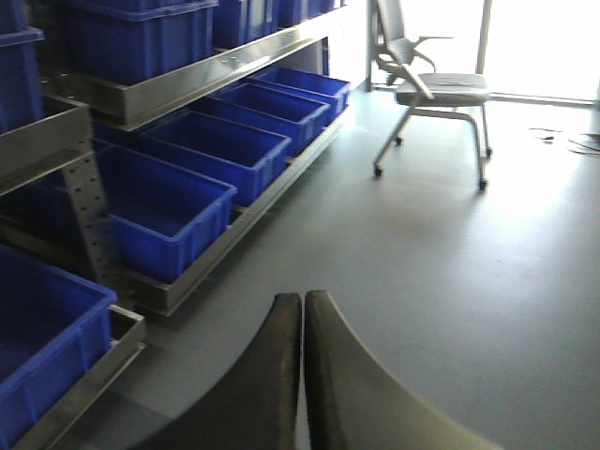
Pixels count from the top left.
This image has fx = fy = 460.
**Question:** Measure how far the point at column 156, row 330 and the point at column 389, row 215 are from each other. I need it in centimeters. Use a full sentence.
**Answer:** A straight line from the point at column 156, row 330 to the point at column 389, row 215 would be 110 cm long.

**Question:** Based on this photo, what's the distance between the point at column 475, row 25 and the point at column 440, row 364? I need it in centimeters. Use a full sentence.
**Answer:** Measured in 3D, the distance from the point at column 475, row 25 to the point at column 440, row 364 is 304 cm.

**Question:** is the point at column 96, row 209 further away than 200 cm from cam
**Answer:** no

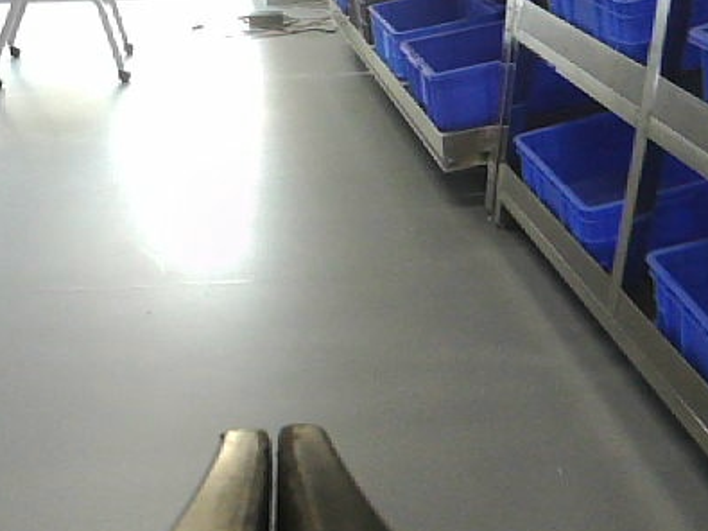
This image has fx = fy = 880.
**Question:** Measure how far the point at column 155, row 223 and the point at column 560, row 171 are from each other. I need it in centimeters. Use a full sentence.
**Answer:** A straight line from the point at column 155, row 223 to the point at column 560, row 171 would be 107 cm long.

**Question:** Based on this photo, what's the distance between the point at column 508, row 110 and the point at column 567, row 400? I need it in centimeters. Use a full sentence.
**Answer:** Measured in 3D, the distance from the point at column 508, row 110 to the point at column 567, row 400 is 84 cm.

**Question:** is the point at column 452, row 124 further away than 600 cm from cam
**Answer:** no

